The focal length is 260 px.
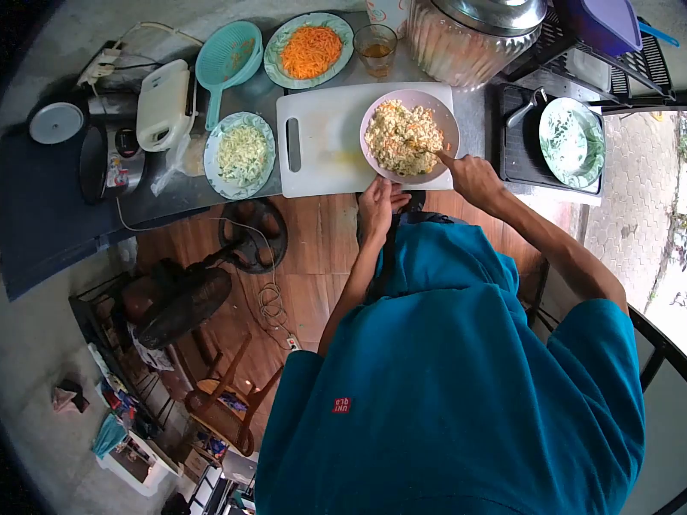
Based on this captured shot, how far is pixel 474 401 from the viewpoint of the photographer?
176 millimetres

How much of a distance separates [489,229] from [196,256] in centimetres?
181.3

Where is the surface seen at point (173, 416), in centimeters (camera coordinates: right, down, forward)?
(-185.5, 163.6, 195.9)

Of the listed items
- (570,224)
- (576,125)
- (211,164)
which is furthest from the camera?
(570,224)

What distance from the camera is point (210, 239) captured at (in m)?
1.56

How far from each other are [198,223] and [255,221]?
18.32 inches

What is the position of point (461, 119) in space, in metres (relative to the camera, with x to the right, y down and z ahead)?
(0.251, -0.308, 0.480)

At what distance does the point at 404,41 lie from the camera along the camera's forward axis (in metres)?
0.43

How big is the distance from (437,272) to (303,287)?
48.40 inches

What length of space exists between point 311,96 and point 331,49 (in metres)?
0.13

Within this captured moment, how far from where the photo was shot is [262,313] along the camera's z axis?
170.9 cm

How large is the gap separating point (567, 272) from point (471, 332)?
0.19m

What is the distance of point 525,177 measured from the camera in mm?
463

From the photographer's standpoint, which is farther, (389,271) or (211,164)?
(211,164)

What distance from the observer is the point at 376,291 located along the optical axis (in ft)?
1.49

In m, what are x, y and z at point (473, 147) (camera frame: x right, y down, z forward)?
(0.281, -0.245, 0.491)

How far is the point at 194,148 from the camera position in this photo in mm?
565

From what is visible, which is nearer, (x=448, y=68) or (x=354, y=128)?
(x=448, y=68)

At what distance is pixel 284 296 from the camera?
5.358 feet

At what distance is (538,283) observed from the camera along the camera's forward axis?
124.0 cm

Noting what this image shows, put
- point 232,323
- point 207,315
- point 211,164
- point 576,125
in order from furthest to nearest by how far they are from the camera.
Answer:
point 232,323, point 207,315, point 211,164, point 576,125

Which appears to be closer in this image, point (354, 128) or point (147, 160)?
point (354, 128)

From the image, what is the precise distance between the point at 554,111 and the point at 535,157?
0.422ft
